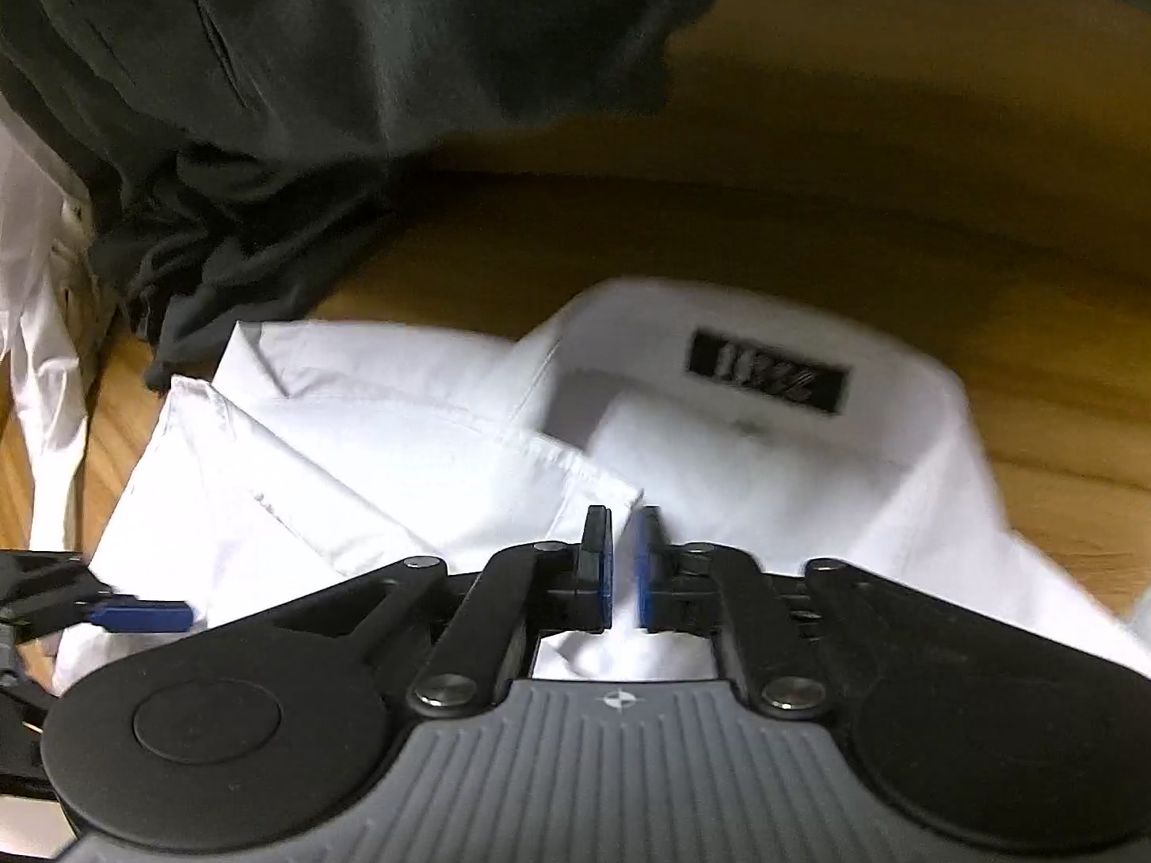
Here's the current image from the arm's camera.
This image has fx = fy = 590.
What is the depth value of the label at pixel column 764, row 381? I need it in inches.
7.4

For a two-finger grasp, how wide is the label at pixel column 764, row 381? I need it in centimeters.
1.6

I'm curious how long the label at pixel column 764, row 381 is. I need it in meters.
0.053

